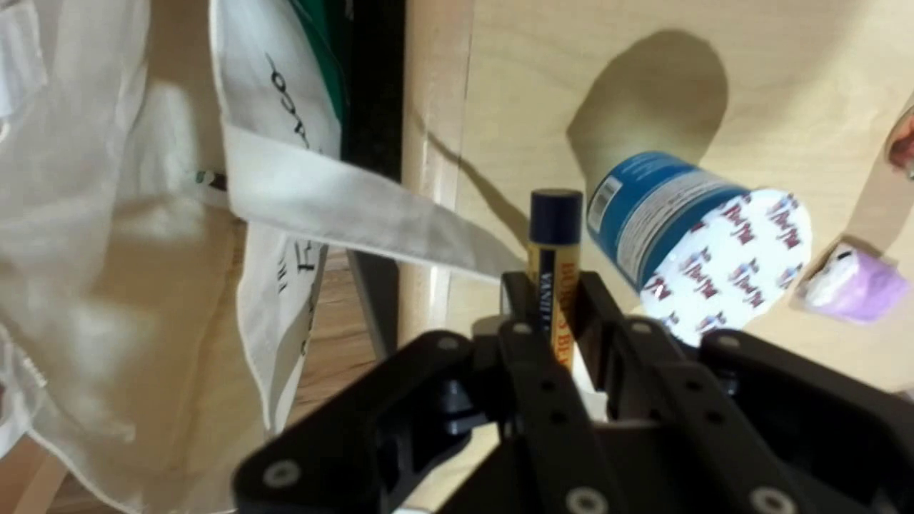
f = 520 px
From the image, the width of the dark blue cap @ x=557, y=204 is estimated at 1.5 centimetres.
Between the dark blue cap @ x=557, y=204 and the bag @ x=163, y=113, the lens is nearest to the dark blue cap.
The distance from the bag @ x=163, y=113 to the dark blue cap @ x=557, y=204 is 47.3 centimetres.
